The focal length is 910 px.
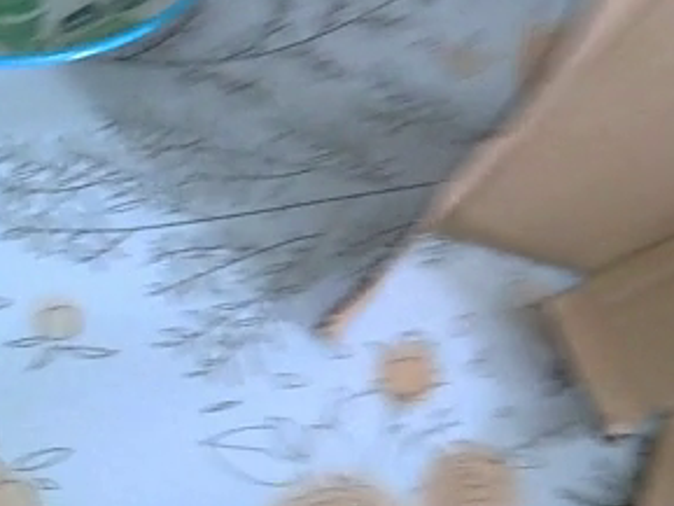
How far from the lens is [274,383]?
233mm

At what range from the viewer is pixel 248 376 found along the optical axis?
0.231 metres

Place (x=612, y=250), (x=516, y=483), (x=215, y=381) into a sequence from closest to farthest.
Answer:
(x=215, y=381) → (x=516, y=483) → (x=612, y=250)

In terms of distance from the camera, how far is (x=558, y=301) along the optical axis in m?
0.275

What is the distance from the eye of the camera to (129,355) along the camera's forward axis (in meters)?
0.222

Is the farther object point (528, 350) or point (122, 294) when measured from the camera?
point (528, 350)

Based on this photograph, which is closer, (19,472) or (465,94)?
(19,472)

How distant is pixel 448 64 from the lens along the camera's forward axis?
28.5cm

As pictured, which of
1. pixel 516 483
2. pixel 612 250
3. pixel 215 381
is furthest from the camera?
pixel 612 250

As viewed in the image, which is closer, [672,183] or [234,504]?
[234,504]

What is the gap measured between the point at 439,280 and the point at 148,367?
0.086 m

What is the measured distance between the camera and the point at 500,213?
23.7 centimetres

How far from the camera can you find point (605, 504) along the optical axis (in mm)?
260

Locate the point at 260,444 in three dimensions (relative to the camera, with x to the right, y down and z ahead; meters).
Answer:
(-0.019, 0.047, 0.227)

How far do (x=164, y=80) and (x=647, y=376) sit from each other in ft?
0.557

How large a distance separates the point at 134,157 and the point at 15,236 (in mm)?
35

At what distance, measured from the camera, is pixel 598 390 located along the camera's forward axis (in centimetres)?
27.0

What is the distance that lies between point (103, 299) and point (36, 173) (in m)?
0.035

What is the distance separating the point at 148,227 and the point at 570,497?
13.9 centimetres

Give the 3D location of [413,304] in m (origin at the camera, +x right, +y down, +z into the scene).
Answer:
(0.022, 0.014, 0.256)

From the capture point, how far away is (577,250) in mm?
271

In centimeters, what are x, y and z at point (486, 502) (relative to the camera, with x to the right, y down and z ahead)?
(4.1, 6.8, 24.6)

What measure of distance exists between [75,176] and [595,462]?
0.542 ft
